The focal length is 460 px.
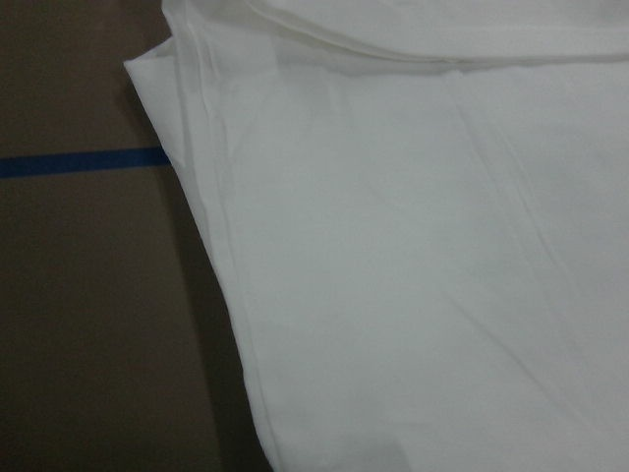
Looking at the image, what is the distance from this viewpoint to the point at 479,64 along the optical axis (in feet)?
0.923

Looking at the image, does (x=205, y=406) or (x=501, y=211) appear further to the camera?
(x=501, y=211)

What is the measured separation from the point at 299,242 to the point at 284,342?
45 millimetres

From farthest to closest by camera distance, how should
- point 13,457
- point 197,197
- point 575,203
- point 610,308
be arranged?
point 575,203, point 610,308, point 197,197, point 13,457

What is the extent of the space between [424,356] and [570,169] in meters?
0.149

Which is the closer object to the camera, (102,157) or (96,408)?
(96,408)

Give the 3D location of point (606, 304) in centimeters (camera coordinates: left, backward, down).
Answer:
(-14.8, -23.1, 3.3)

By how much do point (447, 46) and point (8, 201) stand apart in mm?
250

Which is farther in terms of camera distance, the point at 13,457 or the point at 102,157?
the point at 102,157

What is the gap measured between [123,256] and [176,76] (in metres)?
0.097

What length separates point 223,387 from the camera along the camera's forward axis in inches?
7.01

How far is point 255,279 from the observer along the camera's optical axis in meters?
0.196

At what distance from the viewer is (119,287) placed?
18.4 centimetres

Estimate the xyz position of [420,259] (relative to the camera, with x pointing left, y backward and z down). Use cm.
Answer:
(-5.0, -21.7, 1.0)

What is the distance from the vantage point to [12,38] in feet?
0.715

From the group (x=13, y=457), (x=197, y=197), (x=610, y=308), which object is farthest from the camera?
(x=610, y=308)

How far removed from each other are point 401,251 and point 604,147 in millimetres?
159

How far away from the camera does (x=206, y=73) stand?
9.18 inches

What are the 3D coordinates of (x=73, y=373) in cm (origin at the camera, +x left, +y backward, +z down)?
(8.9, -16.9, 5.0)

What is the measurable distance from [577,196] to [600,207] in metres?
0.015

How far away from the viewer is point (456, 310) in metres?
0.211

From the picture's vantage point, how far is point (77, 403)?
16.5 cm

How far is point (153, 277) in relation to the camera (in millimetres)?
189
